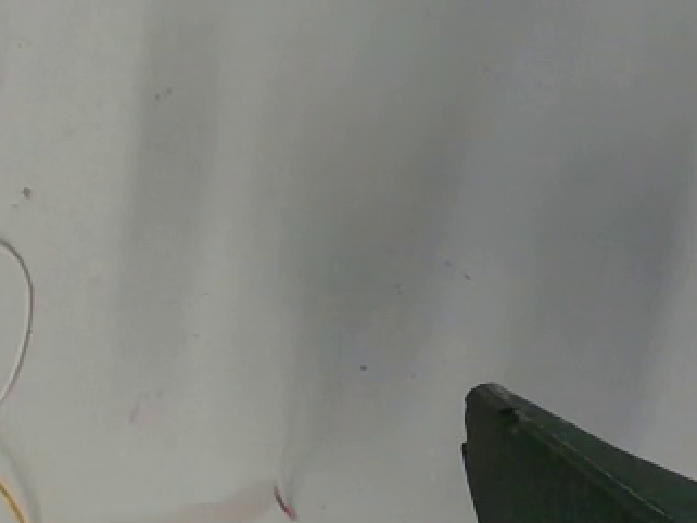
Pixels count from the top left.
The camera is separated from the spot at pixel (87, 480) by 27.3 cm.
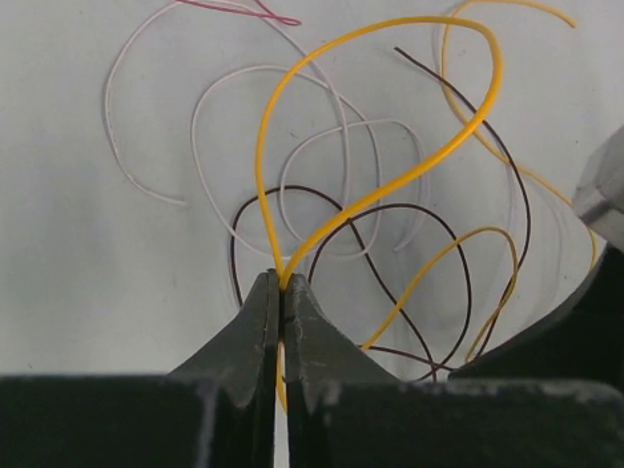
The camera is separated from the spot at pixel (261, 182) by 26.2 cm.
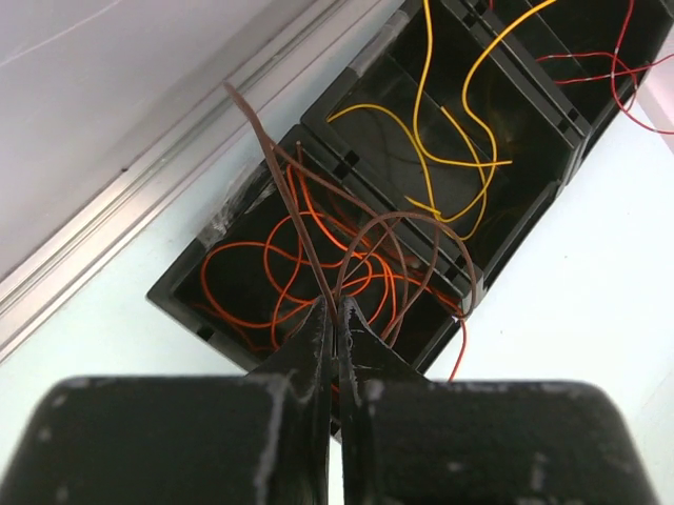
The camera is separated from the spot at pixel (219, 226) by 21.1 cm.
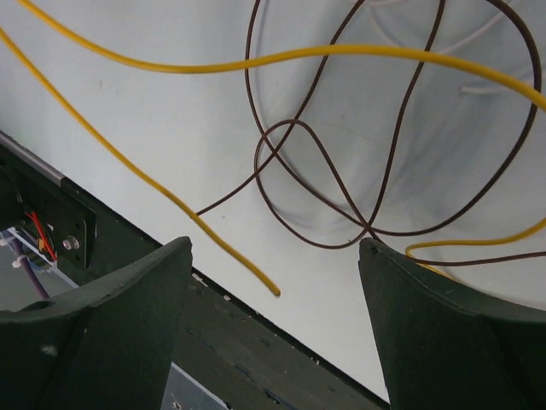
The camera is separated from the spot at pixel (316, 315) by 21.5 cm.
